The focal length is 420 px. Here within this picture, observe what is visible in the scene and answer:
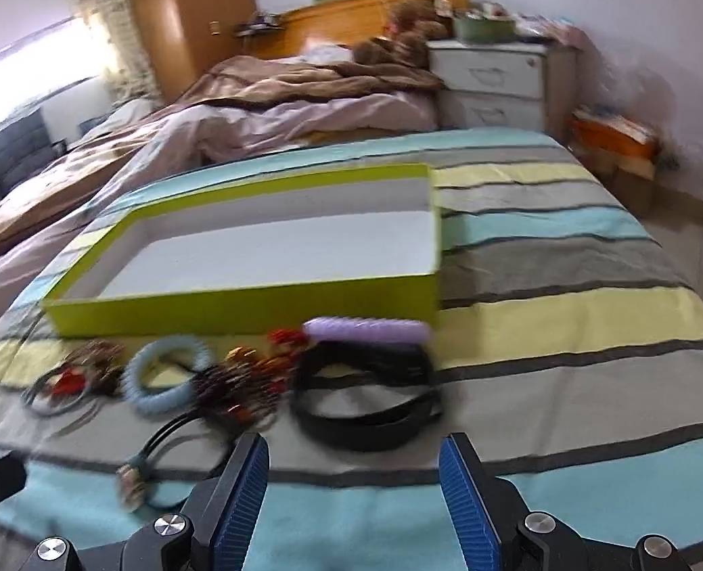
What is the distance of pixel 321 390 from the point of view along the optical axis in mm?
184

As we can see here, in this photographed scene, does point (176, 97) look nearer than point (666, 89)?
No

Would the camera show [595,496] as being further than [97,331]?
No

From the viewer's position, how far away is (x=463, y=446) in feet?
0.337

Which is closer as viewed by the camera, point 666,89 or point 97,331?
point 97,331

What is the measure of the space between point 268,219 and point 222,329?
0.463 ft

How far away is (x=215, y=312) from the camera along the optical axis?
21.9 cm

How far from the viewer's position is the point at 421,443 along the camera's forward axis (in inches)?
6.02

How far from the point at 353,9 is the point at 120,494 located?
215.8 centimetres

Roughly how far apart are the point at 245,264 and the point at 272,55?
2411mm

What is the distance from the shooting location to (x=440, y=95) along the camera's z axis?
50.29 inches

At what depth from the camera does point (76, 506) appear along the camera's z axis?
0.472 ft

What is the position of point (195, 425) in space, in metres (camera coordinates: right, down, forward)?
(-0.074, 0.064, 0.179)

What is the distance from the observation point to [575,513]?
0.114m

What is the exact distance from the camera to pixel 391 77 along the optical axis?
1238mm

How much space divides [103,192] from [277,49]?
6.211ft

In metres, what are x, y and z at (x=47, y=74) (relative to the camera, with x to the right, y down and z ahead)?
(-2.084, -1.565, 2.053)

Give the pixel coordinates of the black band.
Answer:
[365,403]
